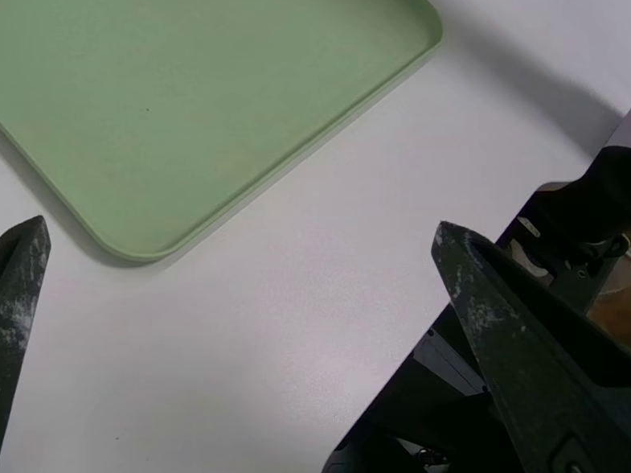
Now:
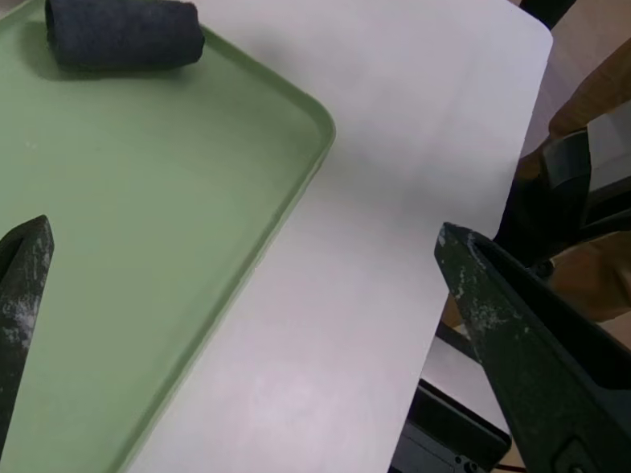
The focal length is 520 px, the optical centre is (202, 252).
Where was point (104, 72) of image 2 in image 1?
out of view
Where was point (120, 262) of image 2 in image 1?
[223, 86]
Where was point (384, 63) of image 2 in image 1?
[509, 3]
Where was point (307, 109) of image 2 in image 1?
[424, 18]
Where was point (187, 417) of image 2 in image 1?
[254, 226]
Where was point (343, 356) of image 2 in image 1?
[408, 228]
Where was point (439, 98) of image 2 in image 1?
[557, 48]
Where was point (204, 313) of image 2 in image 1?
[288, 150]
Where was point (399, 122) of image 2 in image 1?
[511, 56]
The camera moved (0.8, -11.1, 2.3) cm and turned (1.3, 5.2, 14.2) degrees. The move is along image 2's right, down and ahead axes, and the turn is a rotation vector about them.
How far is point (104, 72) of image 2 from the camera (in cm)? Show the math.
Match in image 1: out of view, so can't triangulate
Depth ≈ 41.5 cm
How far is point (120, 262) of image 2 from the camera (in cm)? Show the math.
Match in image 1: (223, 86)
Lens distortion: small
With the camera's turn undone = (223, 86) rotated by (-1.3, -5.2, -14.2) degrees = (136, 104)
Parallax in y = 104 - 262 = -158 px
Pixels from centre = 104 - 252 = -148 px
Depth = (focal length * move down - pixels from centre * move ahead) / parallax = (520 * (-11.1) - (-148) * 2.3) / (-158) = (-5772 - (-340.4)) / (-158) = -5431.6 / (-158) = 34.4 cm
